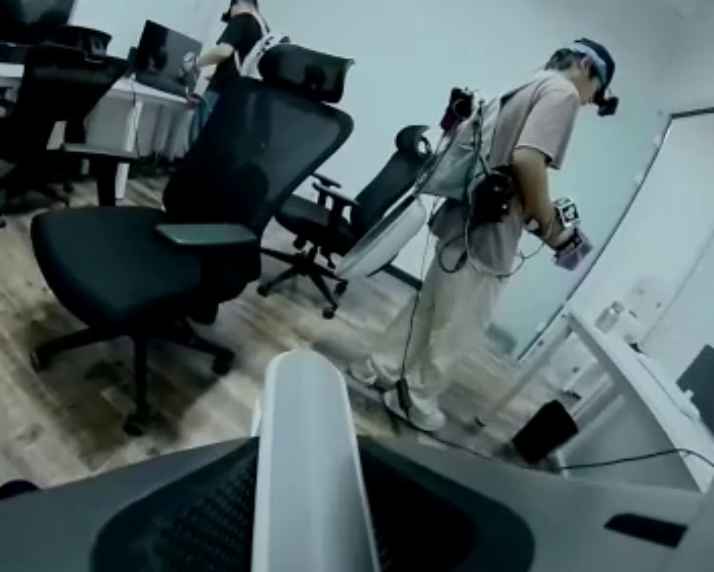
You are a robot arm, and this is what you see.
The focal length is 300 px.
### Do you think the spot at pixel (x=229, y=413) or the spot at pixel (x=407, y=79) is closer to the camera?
spot at pixel (x=229, y=413)

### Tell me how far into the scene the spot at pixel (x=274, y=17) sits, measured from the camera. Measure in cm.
210.4

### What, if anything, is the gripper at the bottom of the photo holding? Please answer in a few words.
Nothing visible.

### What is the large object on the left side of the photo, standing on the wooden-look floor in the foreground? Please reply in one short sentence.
It is a black office chair with armrests and a headrest.

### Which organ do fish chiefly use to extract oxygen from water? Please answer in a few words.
Their gills.

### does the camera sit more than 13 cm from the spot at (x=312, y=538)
no

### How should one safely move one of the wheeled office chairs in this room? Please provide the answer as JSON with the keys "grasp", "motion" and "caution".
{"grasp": "Hold the backrest or an armrest firmly", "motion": "Push slowly so that it rolls on its casters", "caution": "Avoid the people nearby and any cables on the floor"}

